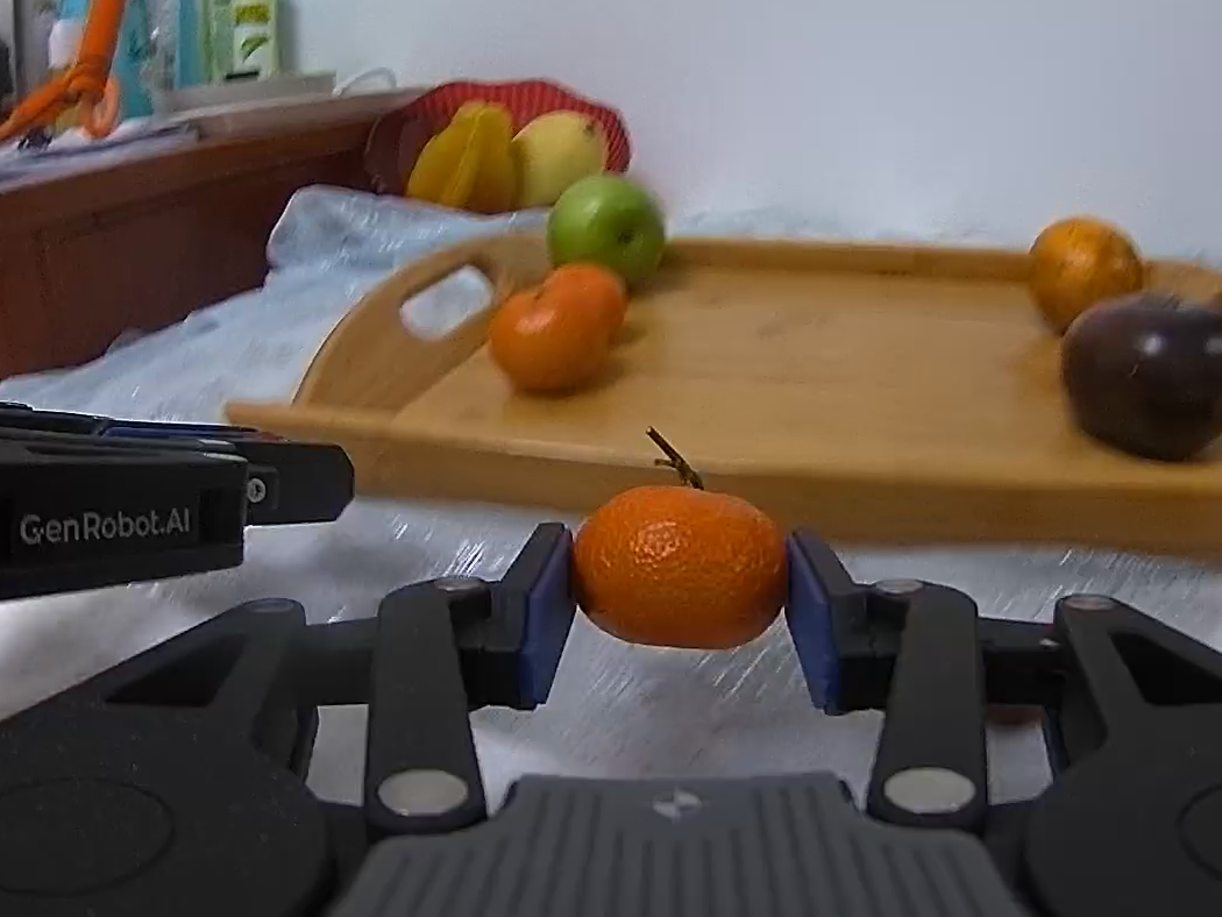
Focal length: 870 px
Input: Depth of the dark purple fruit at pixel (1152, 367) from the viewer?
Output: Depth: 230mm.
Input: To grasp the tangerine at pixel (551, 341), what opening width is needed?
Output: I'd say 42mm.
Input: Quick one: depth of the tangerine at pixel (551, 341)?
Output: 298mm from the camera.
